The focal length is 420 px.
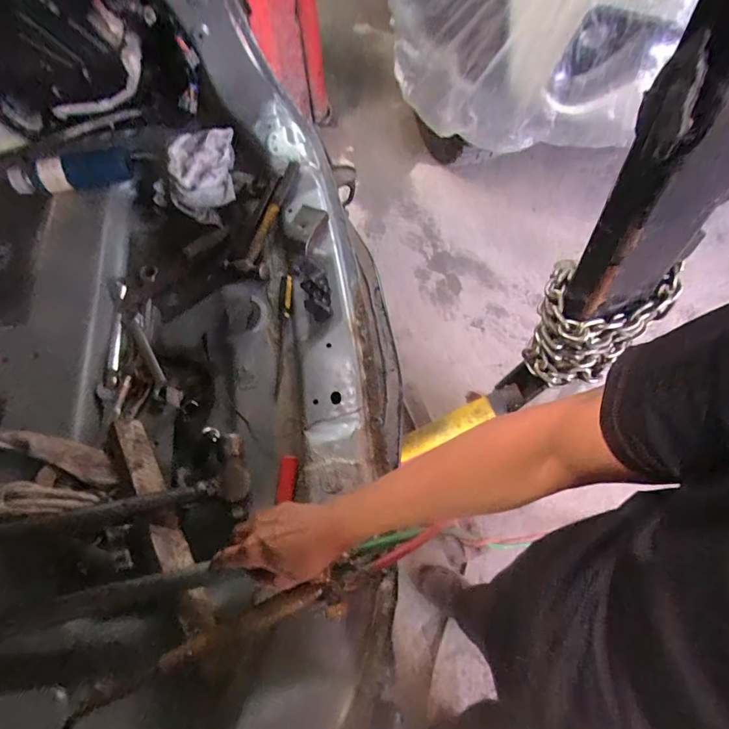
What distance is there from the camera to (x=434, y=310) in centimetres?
162.8

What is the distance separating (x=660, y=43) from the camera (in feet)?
4.009

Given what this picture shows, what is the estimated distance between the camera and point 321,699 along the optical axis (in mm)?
420

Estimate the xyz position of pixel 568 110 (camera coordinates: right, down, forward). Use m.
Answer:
(0.645, -0.805, 1.323)

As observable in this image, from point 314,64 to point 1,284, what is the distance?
1.615 meters

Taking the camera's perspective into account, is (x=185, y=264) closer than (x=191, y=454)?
No

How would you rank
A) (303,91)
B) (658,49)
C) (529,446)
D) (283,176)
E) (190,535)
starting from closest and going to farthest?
1. (529,446)
2. (190,535)
3. (283,176)
4. (658,49)
5. (303,91)

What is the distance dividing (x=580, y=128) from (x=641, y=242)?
1.114 metres

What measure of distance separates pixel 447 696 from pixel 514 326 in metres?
1.182

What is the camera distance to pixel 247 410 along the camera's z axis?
657 mm

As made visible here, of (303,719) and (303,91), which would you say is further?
(303,91)

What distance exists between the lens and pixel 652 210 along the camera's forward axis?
0.442m

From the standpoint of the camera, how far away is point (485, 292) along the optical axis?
1.663m

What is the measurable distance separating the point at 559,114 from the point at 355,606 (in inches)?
59.30

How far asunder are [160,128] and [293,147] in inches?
14.34

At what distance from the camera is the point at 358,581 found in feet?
1.587

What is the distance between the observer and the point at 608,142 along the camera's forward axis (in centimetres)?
140.2

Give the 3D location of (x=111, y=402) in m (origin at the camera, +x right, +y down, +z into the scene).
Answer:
(-0.431, 0.065, 0.711)

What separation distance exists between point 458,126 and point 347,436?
4.635 ft

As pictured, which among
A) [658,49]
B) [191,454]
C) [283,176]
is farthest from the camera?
[658,49]

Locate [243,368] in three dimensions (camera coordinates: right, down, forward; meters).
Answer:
(-0.198, 0.006, 0.687)

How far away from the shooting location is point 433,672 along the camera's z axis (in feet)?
3.617

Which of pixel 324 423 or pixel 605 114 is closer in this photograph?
pixel 324 423
